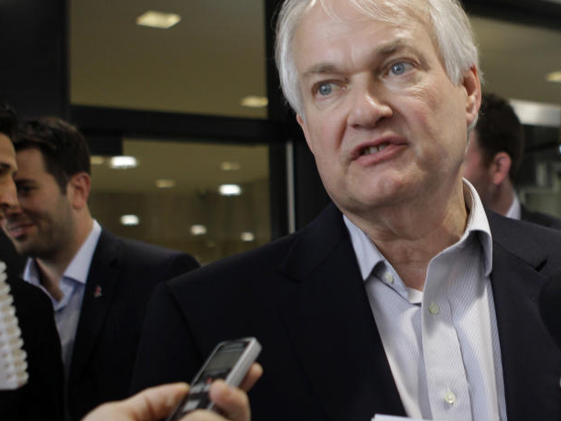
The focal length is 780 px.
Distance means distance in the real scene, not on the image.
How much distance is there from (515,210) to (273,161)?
1.33m

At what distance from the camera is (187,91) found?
3.91 metres

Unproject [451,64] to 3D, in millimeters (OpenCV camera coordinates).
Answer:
(356, -304, 1612)

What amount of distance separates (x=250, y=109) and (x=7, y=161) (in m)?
1.58

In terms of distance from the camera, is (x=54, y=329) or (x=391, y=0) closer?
(x=391, y=0)

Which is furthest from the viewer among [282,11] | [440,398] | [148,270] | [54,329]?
[148,270]

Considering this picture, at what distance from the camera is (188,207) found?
3.92m

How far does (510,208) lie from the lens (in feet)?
11.4

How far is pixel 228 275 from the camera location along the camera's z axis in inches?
60.0

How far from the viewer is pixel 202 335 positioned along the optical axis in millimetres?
1423

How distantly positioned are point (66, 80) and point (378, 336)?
7.95ft

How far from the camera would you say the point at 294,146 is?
4147 mm

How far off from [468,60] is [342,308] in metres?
0.63

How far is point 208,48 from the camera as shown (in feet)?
13.3

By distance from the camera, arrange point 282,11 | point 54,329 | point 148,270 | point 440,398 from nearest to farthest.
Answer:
point 440,398
point 282,11
point 54,329
point 148,270

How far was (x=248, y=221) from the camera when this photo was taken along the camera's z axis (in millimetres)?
4076

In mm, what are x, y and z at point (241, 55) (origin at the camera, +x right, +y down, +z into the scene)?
(-203, -811, 4135)

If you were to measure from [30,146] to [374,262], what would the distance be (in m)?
2.06

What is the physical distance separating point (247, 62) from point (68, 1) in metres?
1.00

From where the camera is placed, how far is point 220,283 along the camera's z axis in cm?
150

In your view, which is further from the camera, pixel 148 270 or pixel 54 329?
pixel 148 270

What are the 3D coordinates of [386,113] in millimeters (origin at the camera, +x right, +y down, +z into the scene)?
(203, -186, 1482)

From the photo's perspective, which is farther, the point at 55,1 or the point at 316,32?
the point at 55,1
